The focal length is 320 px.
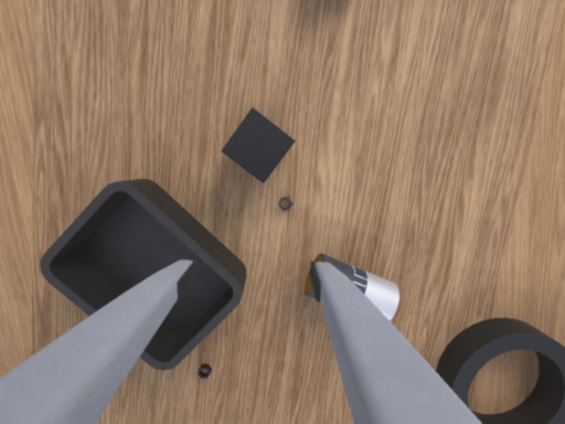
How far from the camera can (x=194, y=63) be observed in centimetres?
22.5

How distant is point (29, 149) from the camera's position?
9.11 inches

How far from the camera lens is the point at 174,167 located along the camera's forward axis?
0.236 meters

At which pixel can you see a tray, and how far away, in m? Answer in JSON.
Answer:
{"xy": [139, 250], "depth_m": 0.241}

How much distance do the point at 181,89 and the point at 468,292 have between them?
272 mm

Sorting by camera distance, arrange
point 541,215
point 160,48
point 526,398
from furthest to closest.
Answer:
1. point 526,398
2. point 541,215
3. point 160,48

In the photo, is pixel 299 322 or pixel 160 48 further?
pixel 299 322

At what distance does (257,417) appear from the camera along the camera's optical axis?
0.269 meters

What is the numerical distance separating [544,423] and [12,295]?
1.415 ft

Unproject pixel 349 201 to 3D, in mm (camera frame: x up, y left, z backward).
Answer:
(8, -51, -243)

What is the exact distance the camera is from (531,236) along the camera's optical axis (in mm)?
252

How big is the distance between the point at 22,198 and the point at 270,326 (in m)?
0.212

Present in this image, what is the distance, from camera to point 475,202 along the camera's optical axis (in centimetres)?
24.6

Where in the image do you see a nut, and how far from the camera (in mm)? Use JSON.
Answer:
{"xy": [288, 208], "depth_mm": 237}

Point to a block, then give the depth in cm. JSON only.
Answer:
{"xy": [257, 145], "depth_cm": 20.1}

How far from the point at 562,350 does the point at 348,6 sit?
0.300 metres

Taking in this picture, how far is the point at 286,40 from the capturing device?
0.224m

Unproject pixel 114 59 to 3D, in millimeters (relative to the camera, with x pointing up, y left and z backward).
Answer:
(108, 119, -223)

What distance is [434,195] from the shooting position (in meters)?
0.244

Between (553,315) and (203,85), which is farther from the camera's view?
(553,315)
